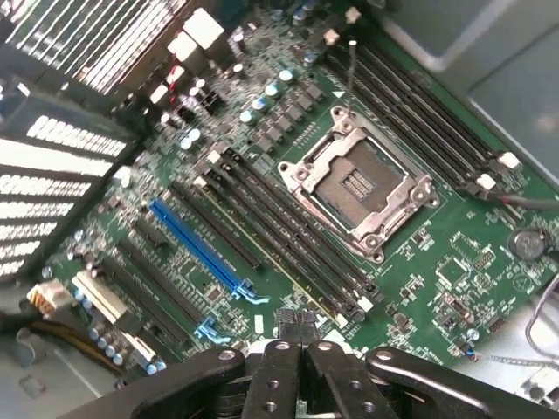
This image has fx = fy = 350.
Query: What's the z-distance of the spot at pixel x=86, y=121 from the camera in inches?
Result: about 8.0 in
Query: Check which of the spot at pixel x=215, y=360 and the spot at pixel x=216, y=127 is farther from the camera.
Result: the spot at pixel x=216, y=127
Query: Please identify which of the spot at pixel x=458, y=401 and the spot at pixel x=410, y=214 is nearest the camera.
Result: the spot at pixel x=458, y=401
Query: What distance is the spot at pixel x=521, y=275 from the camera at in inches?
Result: about 9.5 in
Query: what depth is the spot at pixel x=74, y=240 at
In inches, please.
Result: about 10.8 in
